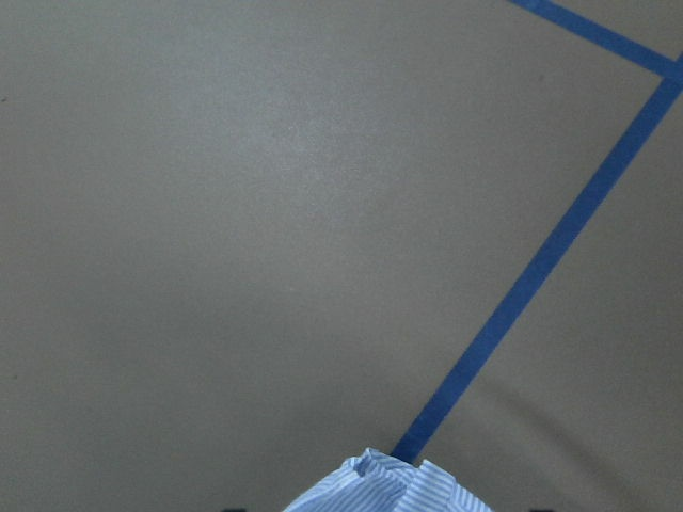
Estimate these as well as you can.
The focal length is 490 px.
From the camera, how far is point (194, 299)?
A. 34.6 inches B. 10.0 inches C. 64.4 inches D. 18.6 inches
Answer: B
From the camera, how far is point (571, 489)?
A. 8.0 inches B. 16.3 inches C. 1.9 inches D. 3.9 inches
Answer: A
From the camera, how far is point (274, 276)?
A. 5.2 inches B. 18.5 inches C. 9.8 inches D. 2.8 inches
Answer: C
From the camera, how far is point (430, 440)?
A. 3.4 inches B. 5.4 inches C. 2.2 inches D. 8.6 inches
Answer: D
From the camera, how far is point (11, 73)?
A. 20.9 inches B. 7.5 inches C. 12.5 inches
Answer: C
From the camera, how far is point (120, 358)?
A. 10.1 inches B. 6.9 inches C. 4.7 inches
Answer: A
